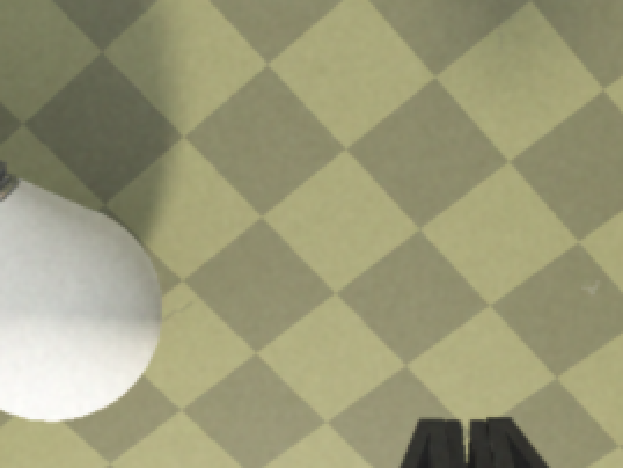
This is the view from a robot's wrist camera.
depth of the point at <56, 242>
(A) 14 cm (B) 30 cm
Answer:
A
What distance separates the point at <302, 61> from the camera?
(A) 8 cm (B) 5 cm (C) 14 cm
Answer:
C
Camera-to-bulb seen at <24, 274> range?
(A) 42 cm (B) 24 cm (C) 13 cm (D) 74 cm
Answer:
C
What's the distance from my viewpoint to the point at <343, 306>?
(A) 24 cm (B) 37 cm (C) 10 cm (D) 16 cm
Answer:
D
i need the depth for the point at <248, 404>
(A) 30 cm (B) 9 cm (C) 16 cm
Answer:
C
